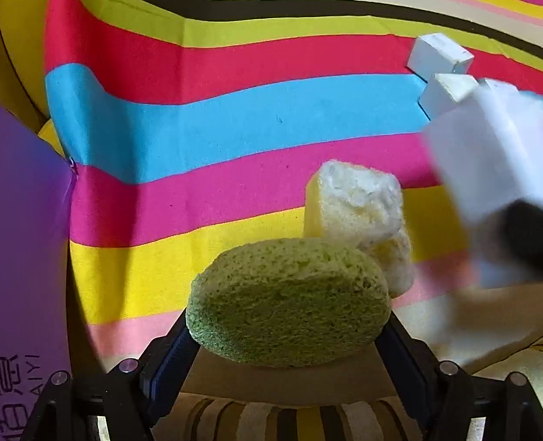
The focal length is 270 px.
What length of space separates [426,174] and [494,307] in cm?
10.2

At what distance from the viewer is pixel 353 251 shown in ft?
0.27

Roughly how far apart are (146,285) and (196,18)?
0.25m

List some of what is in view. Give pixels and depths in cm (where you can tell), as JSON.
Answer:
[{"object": "green oval sponge", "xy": [288, 302], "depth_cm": 8.2}, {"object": "yellow-and-white sponge", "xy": [356, 204], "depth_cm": 11.3}, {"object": "striped cloth", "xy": [227, 126], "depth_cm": 18.1}, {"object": "striped sofa fabric", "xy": [292, 439], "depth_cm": 8.0}, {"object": "purple box", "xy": [0, 243]}]

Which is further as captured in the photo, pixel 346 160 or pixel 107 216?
pixel 346 160

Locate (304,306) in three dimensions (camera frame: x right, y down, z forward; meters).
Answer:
(0.011, 0.028, 0.083)

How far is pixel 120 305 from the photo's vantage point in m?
0.14

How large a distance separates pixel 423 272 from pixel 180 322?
0.13 m

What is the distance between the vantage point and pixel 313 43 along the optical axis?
204 mm

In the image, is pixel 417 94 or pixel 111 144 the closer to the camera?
pixel 111 144

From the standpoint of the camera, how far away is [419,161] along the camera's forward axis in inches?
6.22

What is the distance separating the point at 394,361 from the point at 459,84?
18.1 cm

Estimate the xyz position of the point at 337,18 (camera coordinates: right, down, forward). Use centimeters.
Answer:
(6.4, -21.5, 21.7)

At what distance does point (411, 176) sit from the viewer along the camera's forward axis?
155 mm

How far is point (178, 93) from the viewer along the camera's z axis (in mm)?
192

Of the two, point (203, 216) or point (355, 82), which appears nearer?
point (203, 216)

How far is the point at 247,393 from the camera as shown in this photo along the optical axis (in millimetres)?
125

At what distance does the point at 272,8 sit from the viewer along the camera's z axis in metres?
0.22
